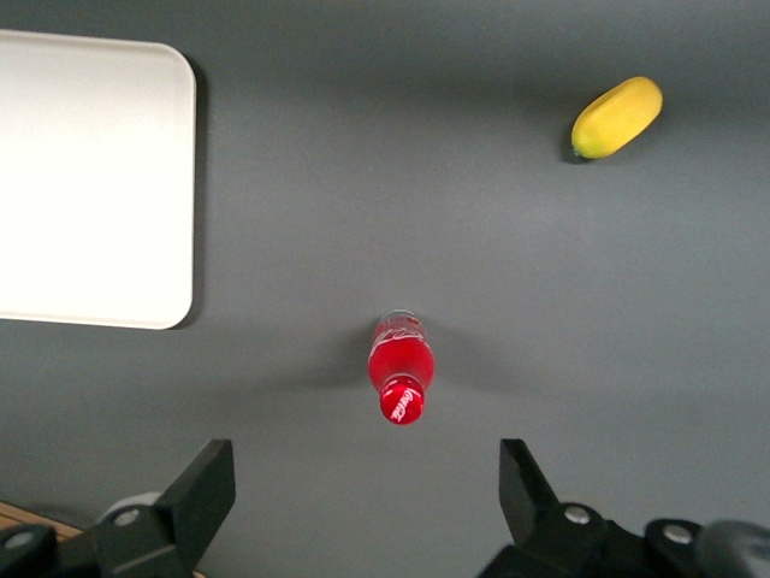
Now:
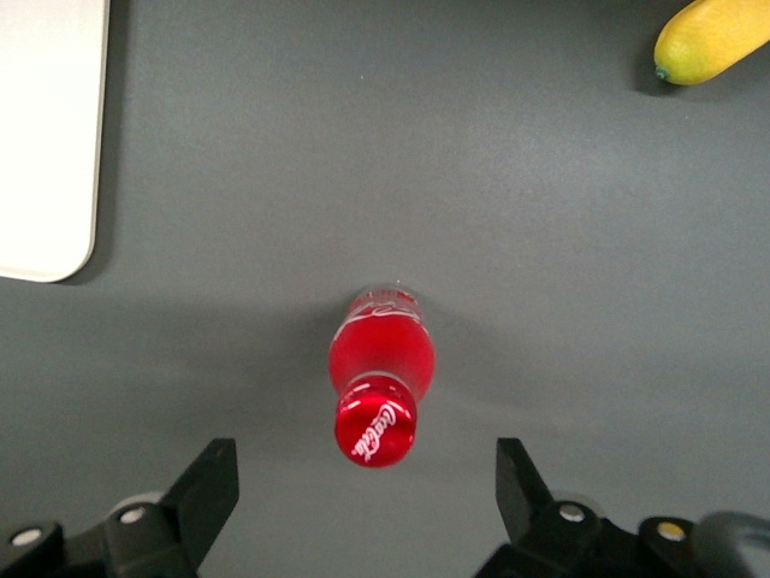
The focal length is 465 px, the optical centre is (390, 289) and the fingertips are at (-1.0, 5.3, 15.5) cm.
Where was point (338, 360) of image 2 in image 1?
[375, 369]
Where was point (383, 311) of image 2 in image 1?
[399, 335]
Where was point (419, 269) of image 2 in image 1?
[420, 298]
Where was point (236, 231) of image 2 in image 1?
[289, 282]
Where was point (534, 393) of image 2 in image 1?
[511, 380]
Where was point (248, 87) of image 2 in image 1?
[291, 183]
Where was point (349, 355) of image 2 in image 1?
[381, 366]
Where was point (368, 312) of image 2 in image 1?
[390, 337]
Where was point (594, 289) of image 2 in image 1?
[548, 303]
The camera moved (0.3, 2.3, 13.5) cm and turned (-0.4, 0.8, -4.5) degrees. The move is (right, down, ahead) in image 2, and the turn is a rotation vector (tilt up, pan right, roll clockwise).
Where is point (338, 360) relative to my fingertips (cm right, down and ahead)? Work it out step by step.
In image 1: (375, 369)
Lens distortion: small
With the camera's turn undone = (375, 369) rotated by (0.4, -0.8, 4.5) degrees = (362, 364)
Parallax in x = 362 - 338 = 24 px
Pixels from centre = 362 - 390 = -28 px
Depth = (focal length * move right - pixels from centre * move ahead) / parallax = (465 * 0.3 - (-28) * 13.5) / 24 = (139.5 - (-378)) / 24 = 517.5 / 24 = 21.6 cm
Right of the camera = (x - centre x) * depth / focal length = (338 - 390) * 21.6 / 465 = -2.4 cm
Down from the camera = (y - centre y) * depth / focal length = (360 - 289) * 21.6 / 465 = 3.3 cm
From the fingertips = (right, down, depth) - fingertips = (-2.4, 3.3, 21.6) - (-1.0, 5.3, 15.5) = (-1.4, -2.0, 6.1) cm
Would closing now pinch that exact spot? no
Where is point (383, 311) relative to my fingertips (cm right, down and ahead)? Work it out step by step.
In image 1: (399, 335)
Lens distortion: small
With the camera's turn undone = (399, 335) rotated by (0.4, -0.8, 4.5) degrees = (389, 332)
Parallax in y = 332 - 311 = 21 px
Pixels from centre = 332 - 289 = 43 px
Depth = (focal length * move down - pixels from centre * move ahead) / parallax = (465 * 2.3 - 43 * 13.5) / 21 = (1069.5 - 580.5) / 21 = 489 / 21 = 23.3 cm
Right of the camera = (x - centre x) * depth / focal length = (383 - 390) * 23.3 / 465 = -0.4 cm
Down from the camera = (y - centre y) * depth / focal length = (311 - 289) * 23.3 / 465 = 1.1 cm
From the fingertips = (right, down, depth) - fingertips = (-0.4, 1.1, 23.3) - (-1.0, 5.3, 15.5) = (0.6, -4.2, 7.8) cm
Would closing now pinch that exact spot? no
